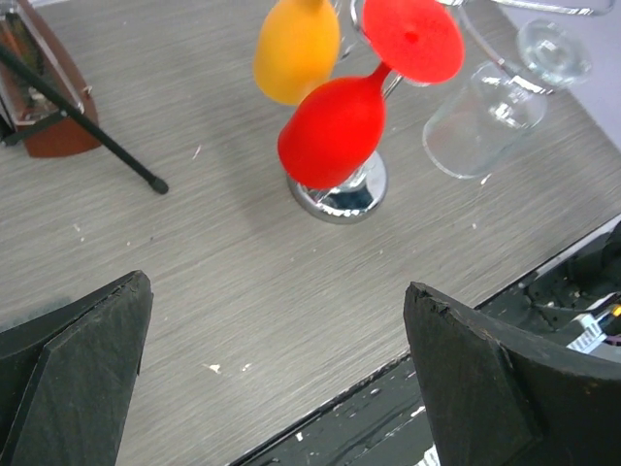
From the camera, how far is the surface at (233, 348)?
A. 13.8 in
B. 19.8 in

B

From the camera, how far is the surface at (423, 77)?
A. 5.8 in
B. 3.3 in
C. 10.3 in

C

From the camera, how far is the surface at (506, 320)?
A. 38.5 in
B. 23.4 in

B

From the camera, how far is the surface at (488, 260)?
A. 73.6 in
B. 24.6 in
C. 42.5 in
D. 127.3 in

B

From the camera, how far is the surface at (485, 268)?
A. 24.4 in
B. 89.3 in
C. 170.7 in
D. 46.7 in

A

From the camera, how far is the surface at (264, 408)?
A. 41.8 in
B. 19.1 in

B

